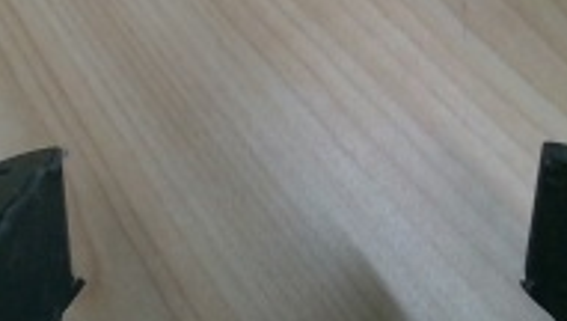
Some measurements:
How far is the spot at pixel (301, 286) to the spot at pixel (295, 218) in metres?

0.013m

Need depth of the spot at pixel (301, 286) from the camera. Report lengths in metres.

0.124m

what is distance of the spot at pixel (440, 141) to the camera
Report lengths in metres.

0.141m

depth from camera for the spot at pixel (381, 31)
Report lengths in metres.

0.146m

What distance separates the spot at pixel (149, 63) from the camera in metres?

0.130m

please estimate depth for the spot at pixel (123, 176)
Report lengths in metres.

0.122m

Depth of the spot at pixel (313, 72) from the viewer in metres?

0.139m

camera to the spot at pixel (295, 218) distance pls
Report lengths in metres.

0.128m

